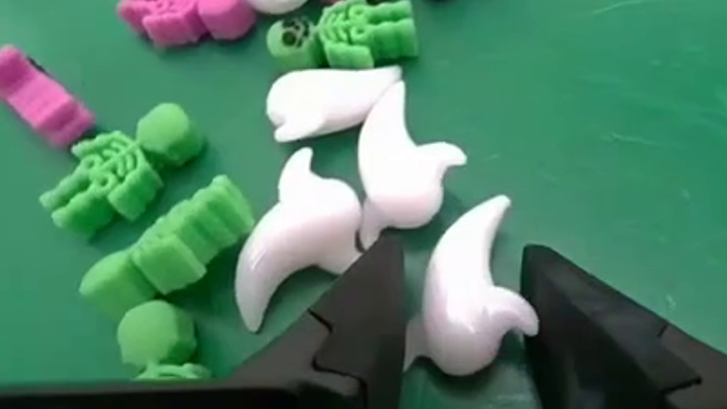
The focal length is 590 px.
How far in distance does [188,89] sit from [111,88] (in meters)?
0.020

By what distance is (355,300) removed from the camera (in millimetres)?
81

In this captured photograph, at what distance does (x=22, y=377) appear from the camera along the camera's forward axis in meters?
0.116

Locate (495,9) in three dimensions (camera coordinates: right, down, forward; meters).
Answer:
(0.030, -0.045, 0.130)

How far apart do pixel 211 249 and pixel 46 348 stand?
3.6 cm

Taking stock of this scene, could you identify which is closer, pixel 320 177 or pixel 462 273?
pixel 462 273

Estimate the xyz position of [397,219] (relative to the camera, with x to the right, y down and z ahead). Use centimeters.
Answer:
(0.6, 0.3, 10.8)

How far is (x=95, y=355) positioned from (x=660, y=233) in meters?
0.105

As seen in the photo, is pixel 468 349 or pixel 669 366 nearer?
pixel 669 366

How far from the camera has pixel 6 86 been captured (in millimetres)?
138

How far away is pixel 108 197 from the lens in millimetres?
122

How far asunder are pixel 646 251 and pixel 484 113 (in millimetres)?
42

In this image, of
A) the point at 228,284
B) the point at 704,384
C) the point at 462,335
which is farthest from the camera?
the point at 228,284

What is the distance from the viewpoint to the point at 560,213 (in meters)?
0.105

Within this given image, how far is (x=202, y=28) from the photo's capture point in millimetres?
143

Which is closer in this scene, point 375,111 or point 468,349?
point 468,349

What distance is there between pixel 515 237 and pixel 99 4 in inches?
4.88

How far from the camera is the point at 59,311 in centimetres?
12.0

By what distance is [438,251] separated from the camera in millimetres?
101

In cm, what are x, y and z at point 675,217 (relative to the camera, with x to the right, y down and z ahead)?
(5.6, 0.2, 10.0)

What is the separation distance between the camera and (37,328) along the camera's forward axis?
12.0 centimetres

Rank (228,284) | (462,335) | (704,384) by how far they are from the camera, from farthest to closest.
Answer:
(228,284), (462,335), (704,384)
